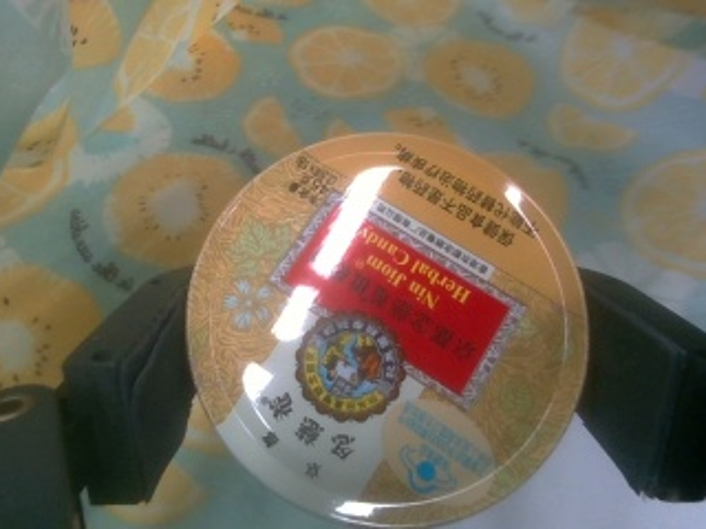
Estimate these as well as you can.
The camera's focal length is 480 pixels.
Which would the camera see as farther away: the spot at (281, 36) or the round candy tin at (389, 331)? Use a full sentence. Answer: Depth comparison of the spot at (281, 36) and the round candy tin at (389, 331): the farther is the spot at (281, 36).
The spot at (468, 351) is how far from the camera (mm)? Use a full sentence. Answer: The distance between the lens and the spot at (468, 351) is 74 millimeters.
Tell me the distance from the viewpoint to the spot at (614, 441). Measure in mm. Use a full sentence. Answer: The estimated depth of the spot at (614, 441) from the camera is 79 millimeters.
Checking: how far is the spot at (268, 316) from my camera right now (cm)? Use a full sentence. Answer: From where the picture was taken, the spot at (268, 316) is about 7.4 centimeters away.
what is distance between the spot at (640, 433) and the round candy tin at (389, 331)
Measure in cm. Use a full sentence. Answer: Measured point to point, the spot at (640, 433) and the round candy tin at (389, 331) are 4.0 centimeters apart.
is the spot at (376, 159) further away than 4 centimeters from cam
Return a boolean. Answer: true
